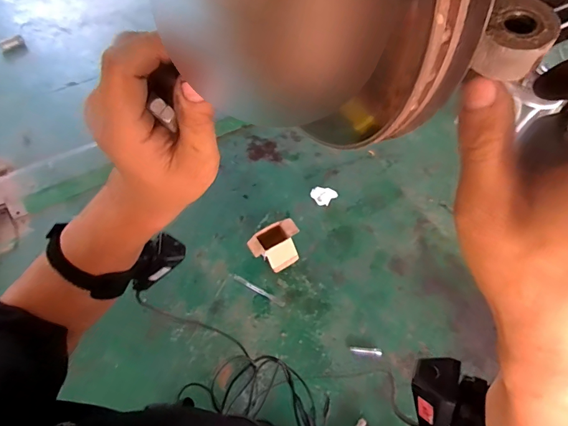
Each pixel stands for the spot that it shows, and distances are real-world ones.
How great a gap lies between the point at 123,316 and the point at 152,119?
52.86 inches

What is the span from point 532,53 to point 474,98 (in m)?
0.027

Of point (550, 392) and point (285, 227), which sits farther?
point (285, 227)

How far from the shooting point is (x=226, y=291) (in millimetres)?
1564

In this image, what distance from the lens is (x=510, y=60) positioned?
159 millimetres

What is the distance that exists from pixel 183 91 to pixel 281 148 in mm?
1777

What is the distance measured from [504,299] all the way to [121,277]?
31.4cm

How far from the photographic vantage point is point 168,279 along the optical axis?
61.25 inches

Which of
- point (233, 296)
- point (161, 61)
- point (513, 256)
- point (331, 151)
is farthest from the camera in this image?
point (331, 151)

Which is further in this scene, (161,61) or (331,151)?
(331,151)

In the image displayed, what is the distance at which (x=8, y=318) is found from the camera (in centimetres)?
32.7

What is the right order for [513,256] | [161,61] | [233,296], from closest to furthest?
[513,256]
[161,61]
[233,296]

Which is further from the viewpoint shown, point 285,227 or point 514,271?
point 285,227

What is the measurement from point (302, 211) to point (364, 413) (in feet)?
2.773

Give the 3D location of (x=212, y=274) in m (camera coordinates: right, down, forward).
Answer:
(-0.296, 0.253, 1.591)

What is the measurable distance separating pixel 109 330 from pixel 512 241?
145.9 cm

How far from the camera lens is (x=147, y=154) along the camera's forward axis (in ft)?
0.739

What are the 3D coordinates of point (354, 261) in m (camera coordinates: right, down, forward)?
(0.305, 0.215, 1.699)

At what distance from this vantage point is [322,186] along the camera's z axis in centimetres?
180.0

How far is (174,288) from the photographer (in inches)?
61.05

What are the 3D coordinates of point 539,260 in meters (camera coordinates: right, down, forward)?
(0.109, 0.020, 0.167)

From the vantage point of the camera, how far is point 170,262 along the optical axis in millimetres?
384

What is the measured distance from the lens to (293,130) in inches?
78.30
